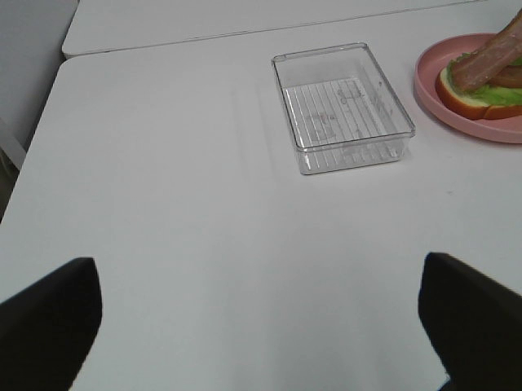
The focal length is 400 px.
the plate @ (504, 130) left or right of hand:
right
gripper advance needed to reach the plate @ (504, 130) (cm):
34.6
